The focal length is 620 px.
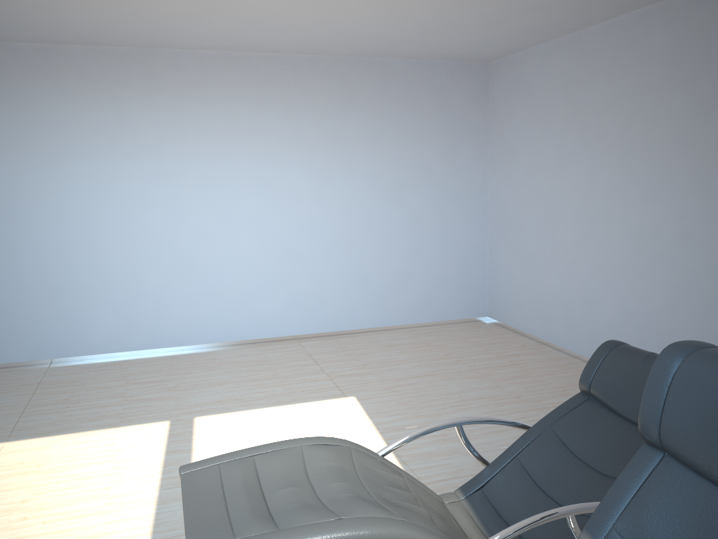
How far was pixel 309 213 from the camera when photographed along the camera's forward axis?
21.4 ft

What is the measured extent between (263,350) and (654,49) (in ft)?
14.2

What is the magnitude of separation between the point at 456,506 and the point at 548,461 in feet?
1.37

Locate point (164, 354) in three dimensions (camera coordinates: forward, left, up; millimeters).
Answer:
(6159, 1927, -844)

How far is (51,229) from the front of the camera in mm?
5789

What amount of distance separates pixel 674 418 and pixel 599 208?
4105 mm

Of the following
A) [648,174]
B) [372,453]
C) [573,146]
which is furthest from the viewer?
[573,146]

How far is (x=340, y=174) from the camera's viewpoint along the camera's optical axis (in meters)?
6.57

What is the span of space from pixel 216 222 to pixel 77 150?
1417 millimetres

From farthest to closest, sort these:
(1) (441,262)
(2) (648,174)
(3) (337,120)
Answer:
(1) (441,262) > (3) (337,120) > (2) (648,174)

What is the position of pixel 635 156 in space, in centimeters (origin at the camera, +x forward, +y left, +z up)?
(492, -219, 89)

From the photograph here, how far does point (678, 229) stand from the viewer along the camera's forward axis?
4562 millimetres

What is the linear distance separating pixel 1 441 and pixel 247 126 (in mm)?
3529

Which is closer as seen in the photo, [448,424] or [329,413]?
[448,424]

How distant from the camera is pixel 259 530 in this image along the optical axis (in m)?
1.79

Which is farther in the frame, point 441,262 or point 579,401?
point 441,262

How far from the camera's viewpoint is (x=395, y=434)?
4147mm

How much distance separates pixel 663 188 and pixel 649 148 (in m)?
0.34

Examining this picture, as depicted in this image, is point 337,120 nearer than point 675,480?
No

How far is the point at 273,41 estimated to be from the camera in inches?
223

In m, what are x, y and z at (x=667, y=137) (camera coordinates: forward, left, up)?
(4.60, -2.29, 0.98)

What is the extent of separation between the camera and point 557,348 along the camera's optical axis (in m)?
6.07

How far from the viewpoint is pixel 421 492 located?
2.45 metres
